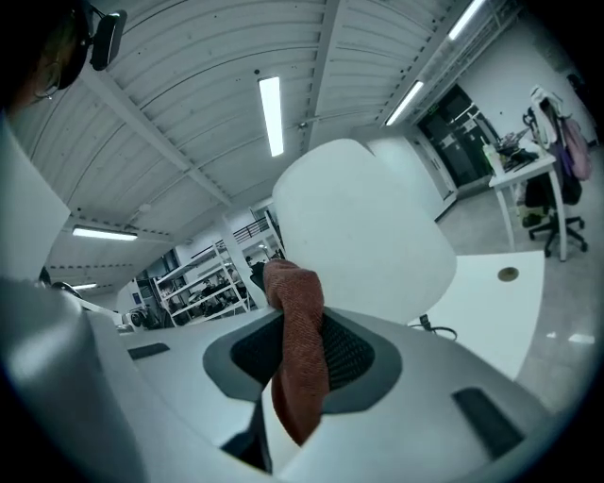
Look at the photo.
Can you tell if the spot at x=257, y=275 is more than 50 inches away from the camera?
Yes
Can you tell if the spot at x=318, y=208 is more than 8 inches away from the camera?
No
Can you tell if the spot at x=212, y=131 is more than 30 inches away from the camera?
Yes
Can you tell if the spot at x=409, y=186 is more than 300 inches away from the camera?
No
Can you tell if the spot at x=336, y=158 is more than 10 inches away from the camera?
No
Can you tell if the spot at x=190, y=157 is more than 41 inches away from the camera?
Yes
